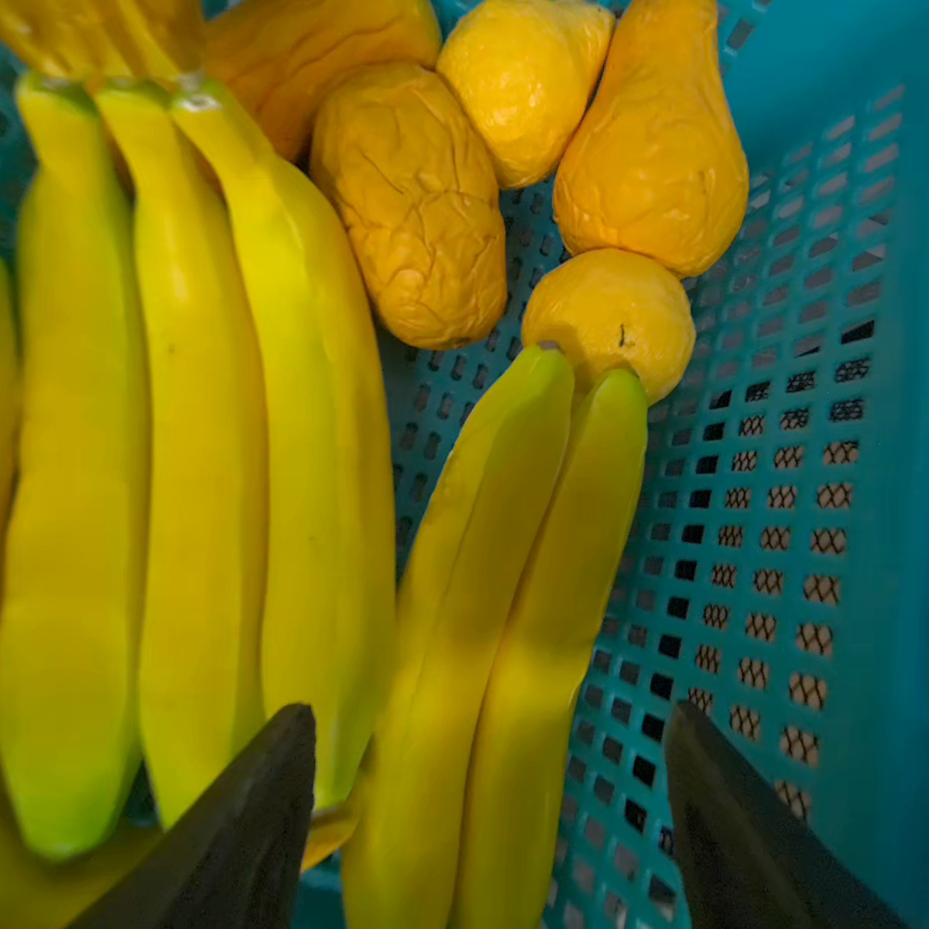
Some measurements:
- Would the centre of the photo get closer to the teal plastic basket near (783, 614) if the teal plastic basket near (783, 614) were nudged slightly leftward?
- Yes
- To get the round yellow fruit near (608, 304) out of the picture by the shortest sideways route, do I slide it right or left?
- Right
